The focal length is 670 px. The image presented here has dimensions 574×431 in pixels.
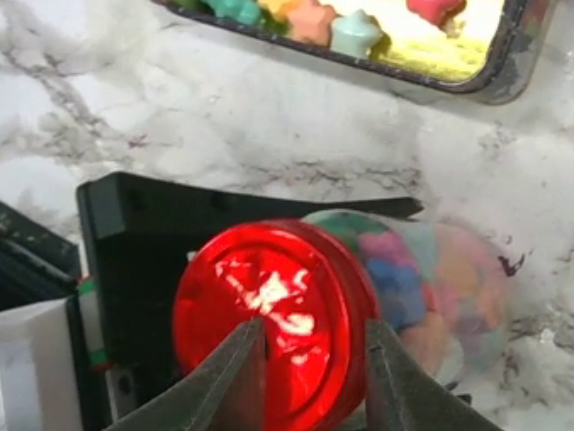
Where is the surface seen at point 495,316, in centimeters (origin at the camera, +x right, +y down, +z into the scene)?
(8.1, 3.9, 25.3)

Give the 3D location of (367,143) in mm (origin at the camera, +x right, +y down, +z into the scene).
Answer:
(38, -34, 312)

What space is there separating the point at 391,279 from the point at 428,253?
1.16 inches

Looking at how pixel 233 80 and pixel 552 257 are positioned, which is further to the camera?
pixel 233 80

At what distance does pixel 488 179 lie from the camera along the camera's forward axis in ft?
0.92

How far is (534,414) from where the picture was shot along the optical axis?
0.27 meters

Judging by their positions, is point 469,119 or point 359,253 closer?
point 359,253

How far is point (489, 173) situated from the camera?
0.28 meters

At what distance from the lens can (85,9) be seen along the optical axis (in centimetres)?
41.0

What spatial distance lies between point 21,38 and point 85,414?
0.31m

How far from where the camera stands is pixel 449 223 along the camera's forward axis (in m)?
0.29

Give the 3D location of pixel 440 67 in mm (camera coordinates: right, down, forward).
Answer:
(66, -64, 286)

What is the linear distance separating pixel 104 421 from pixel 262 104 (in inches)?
7.31

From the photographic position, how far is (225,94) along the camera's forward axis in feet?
1.17

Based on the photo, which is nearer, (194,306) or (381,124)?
(194,306)

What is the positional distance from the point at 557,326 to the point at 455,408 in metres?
0.20

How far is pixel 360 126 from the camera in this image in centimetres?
31.4

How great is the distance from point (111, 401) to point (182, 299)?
4.2 cm

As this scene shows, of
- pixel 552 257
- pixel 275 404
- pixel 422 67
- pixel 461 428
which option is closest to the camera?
pixel 461 428

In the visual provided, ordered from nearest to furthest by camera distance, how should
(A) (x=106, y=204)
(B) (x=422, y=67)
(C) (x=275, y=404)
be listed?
1. (C) (x=275, y=404)
2. (A) (x=106, y=204)
3. (B) (x=422, y=67)

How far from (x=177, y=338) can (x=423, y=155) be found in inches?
5.84

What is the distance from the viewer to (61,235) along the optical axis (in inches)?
16.91

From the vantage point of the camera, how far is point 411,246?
215 mm
